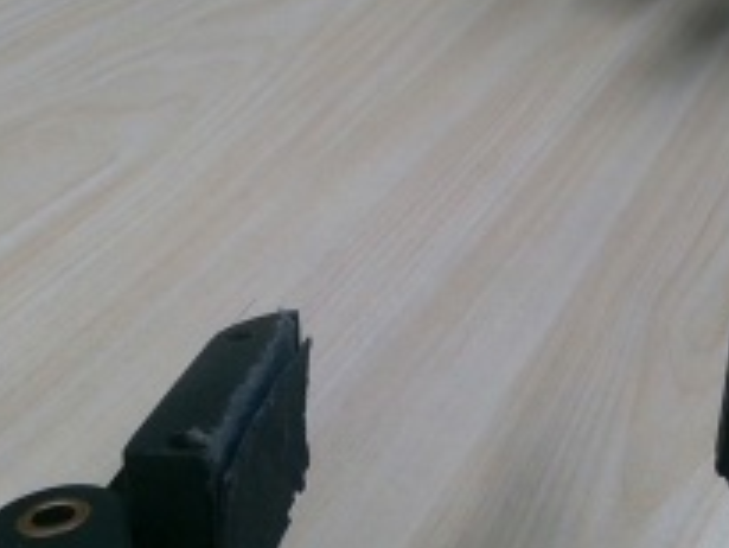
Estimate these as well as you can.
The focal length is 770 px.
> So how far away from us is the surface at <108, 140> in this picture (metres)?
0.224 metres
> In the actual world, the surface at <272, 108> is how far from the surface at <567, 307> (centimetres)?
10.7 centimetres
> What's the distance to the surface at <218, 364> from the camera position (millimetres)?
86 millimetres
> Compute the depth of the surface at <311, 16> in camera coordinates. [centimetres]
27.2 centimetres
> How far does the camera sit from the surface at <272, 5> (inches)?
10.8 inches
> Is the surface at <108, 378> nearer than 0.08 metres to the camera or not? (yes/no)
no
